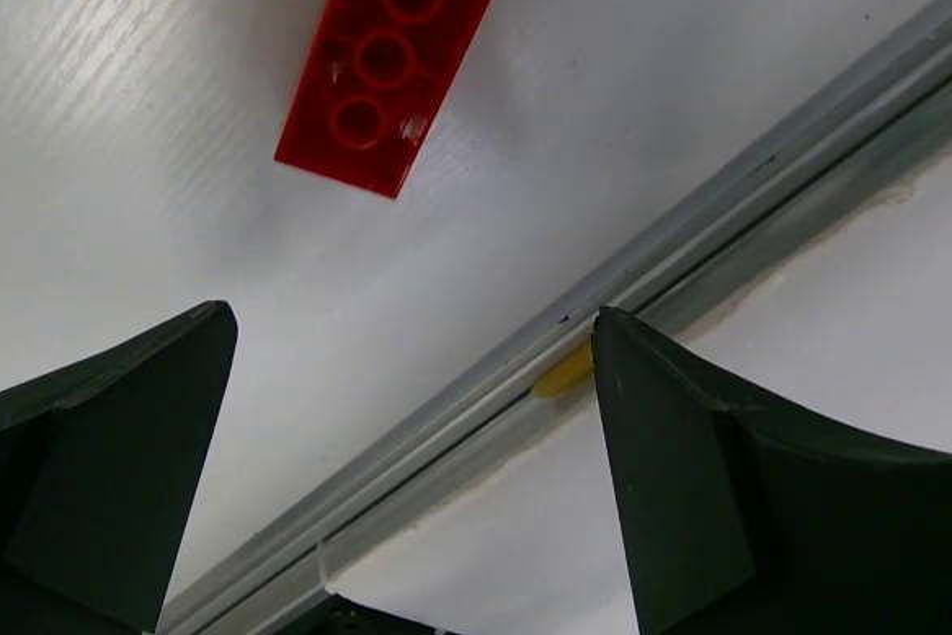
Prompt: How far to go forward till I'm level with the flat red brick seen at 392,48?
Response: 1.6 inches.

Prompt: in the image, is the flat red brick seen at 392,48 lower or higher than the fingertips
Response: Higher.

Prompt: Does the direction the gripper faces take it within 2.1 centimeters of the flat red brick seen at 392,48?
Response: No.

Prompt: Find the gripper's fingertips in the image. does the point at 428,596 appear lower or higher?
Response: Lower.

